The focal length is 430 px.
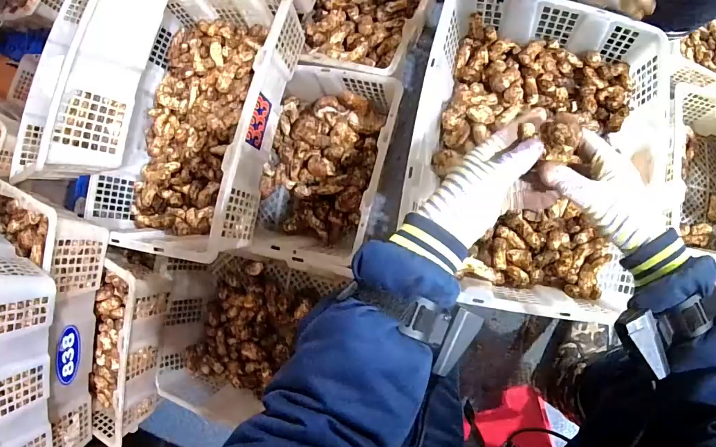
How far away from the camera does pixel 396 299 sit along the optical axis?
1.125ft

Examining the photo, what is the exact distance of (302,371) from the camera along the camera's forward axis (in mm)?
321

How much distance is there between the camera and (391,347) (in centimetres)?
32.7

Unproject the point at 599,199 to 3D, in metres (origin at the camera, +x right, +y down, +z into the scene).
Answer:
(0.213, -0.027, 0.336)

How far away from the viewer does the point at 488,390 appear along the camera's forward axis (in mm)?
810

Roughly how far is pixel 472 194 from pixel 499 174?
0.101ft

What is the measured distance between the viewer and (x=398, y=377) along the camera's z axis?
32.0cm

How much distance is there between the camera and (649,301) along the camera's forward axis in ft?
0.982

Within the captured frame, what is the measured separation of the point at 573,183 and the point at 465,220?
10.6 centimetres

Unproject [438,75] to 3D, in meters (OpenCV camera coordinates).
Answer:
(0.108, -0.220, 0.592)

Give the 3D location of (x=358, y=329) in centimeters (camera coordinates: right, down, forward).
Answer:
(-0.1, 8.2, 32.5)

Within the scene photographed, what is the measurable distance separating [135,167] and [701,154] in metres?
1.269

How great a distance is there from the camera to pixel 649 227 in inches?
12.27

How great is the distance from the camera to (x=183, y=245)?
25.40 inches

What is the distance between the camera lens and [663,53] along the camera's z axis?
502mm
